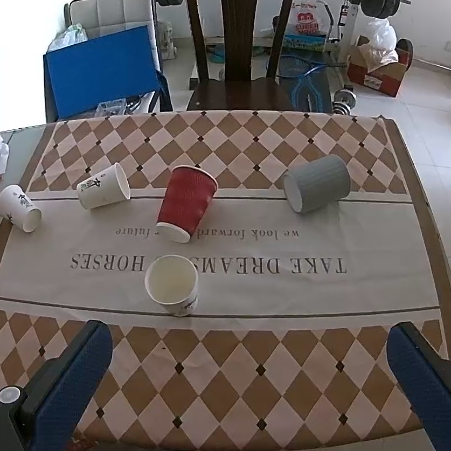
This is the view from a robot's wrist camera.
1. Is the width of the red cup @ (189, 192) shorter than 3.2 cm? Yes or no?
No
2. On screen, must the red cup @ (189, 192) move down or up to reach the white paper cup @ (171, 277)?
Down
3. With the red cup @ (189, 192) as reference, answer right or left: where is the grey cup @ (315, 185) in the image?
Right
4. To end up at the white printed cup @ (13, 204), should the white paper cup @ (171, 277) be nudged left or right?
Left
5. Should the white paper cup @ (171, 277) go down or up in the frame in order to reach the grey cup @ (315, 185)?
Up
